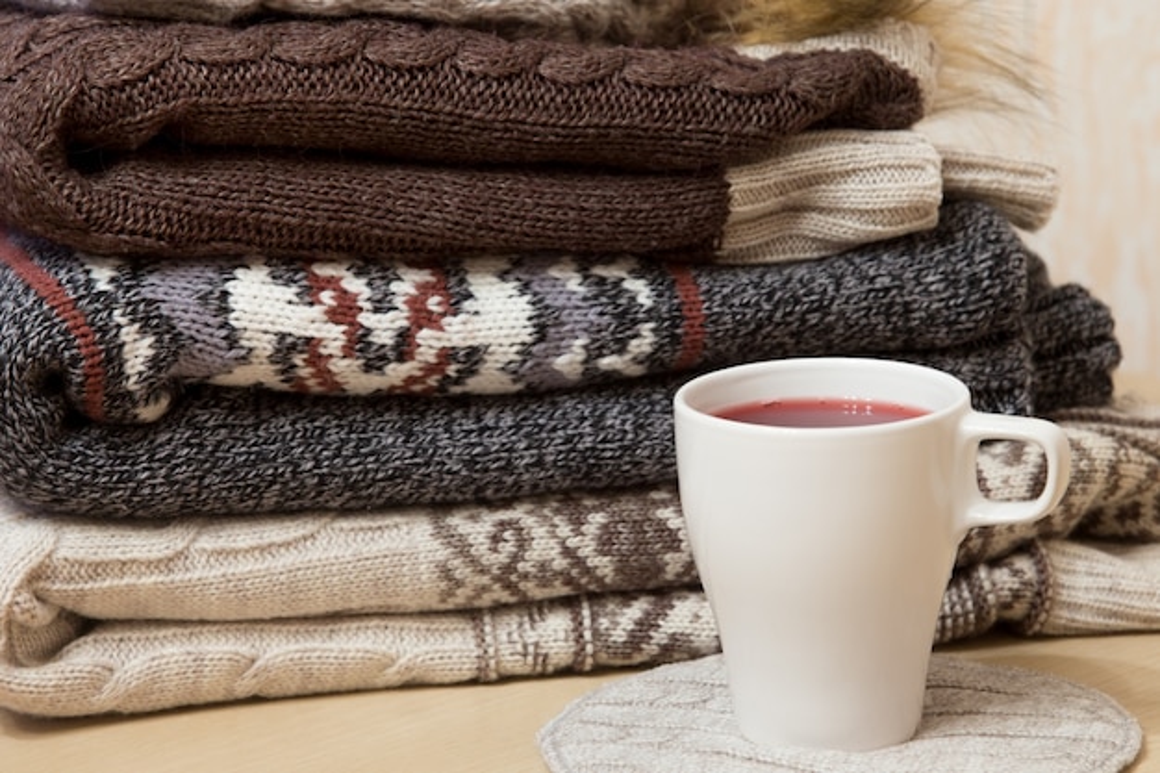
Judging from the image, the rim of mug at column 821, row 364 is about 0.09m long.
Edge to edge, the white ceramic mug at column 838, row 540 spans 0.11m.
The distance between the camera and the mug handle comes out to 0.71m.
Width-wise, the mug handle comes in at 0.03m.
